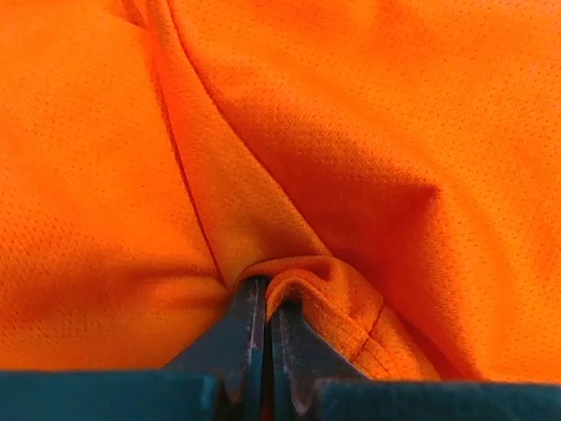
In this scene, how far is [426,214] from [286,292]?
0.117 ft

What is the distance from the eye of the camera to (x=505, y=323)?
0.101 metres

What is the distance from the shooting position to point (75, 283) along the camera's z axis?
0.101 m

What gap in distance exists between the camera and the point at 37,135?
0.103 m

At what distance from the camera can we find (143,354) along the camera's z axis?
0.109m

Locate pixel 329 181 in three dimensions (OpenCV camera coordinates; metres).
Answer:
(0.010, -0.006, 0.106)

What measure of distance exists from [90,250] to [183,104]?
0.039m

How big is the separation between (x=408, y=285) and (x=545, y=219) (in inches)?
1.25

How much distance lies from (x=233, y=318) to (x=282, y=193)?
0.030 metres

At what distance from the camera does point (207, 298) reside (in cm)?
11.6

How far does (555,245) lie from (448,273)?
2.4 centimetres

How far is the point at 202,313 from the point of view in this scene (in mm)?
115

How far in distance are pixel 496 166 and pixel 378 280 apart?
0.036 meters

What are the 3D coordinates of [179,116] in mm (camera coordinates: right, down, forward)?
(-23, -21, 112)

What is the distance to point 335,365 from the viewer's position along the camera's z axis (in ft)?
0.274

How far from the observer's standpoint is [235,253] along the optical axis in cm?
11.6

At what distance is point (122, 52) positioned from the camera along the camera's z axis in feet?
0.369

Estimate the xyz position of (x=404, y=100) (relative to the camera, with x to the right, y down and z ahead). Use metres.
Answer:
(0.027, -0.024, 0.107)
